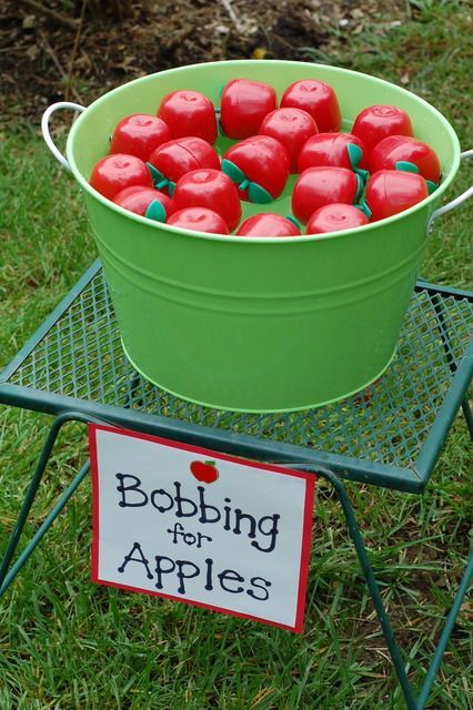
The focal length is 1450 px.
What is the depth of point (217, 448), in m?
1.651
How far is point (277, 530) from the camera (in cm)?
169.1
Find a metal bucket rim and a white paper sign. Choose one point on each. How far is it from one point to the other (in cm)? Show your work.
Metal bucket rim: at (262, 239), depth ≈ 148.0 cm
White paper sign: at (200, 527), depth ≈ 173.9 cm
Difference across the image ≈ 33.4 cm
Depth difference = 173.9 − 148.0 = 25.9 cm
Straight-line distance = √(difference across the image² + depth difference²) = √(33.4² + 25.9²) = 42.3 cm
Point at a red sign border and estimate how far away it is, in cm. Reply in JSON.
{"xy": [214, 456], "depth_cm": 164.5}
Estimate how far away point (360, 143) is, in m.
1.747
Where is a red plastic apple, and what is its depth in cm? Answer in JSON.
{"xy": [180, 161], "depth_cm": 170.7}
